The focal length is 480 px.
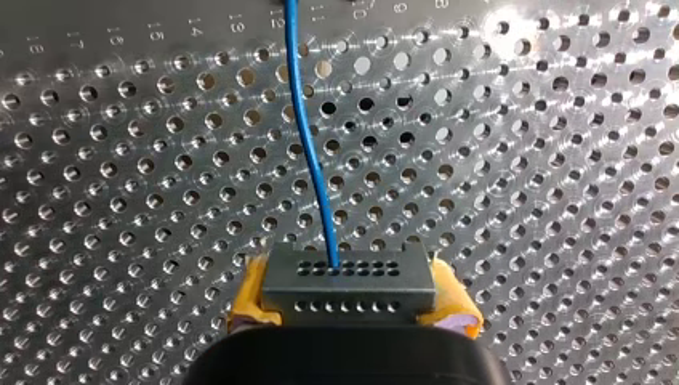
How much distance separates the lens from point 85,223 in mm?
269

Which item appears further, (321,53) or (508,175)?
(508,175)

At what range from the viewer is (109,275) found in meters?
0.280

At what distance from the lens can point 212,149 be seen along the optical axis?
257 mm

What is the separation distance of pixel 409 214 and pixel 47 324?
8.87 inches

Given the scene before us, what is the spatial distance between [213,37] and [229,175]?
0.231 ft

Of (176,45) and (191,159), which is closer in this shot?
(176,45)

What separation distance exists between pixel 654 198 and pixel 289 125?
0.208m

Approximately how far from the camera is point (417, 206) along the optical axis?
27.2 centimetres

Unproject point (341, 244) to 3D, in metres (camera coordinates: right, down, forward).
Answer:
(0.000, 0.023, 0.281)

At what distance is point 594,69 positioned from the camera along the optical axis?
0.248 meters

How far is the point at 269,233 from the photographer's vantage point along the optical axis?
0.274m

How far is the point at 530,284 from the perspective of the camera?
0.948ft

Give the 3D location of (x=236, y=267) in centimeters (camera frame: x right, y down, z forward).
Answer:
(-6.1, 3.6, 28.1)

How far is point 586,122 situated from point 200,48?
0.203 metres

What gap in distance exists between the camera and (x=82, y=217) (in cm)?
26.8

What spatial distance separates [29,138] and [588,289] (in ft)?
1.072

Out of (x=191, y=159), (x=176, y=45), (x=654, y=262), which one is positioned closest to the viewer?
(x=176, y=45)

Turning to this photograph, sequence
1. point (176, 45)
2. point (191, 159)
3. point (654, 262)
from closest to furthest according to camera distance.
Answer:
point (176, 45), point (191, 159), point (654, 262)

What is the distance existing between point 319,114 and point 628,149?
0.171 meters

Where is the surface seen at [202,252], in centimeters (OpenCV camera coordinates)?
(-8.0, 2.7, 27.7)

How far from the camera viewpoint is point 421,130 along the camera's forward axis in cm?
25.6
